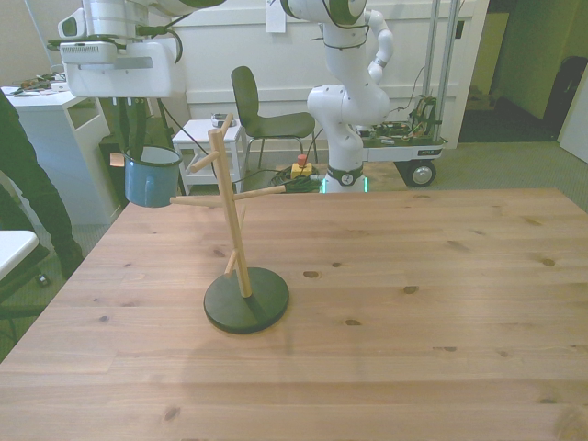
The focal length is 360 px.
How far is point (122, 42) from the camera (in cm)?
50.6
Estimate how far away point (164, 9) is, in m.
0.558
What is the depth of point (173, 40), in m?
0.496
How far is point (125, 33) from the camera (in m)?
0.494
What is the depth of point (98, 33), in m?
0.488
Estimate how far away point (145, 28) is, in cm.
50.2
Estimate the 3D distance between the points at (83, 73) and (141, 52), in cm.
11.7
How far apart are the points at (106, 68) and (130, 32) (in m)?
0.070
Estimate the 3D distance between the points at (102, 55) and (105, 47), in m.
0.029
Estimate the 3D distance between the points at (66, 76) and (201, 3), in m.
0.246
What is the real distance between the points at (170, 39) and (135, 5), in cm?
6.7
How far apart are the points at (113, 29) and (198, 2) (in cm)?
12.3
